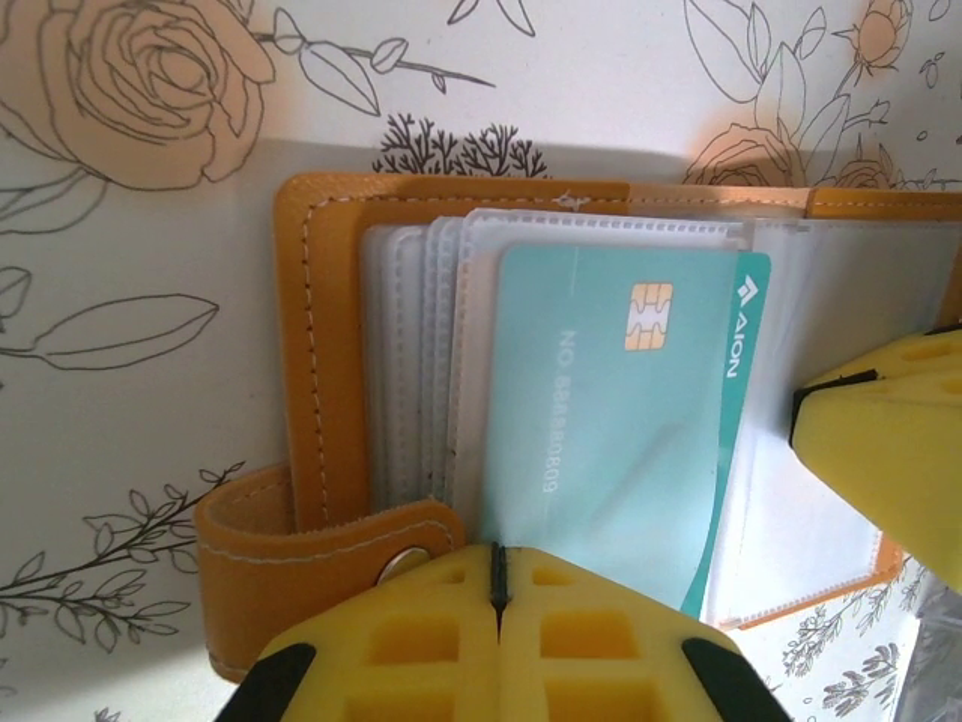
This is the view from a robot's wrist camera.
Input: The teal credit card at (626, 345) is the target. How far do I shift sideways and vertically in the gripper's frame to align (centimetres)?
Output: Go 2.0 centimetres right and 3.4 centimetres up.
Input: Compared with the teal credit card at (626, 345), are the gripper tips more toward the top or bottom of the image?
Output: The gripper tips are closer to the bottom edge than the teal credit card at (626, 345).
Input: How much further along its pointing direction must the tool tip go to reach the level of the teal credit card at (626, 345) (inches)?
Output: Close to 0.6 inches.
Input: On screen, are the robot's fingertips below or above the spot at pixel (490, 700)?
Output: In the frame, the robot's fingertips are above the spot at pixel (490, 700).
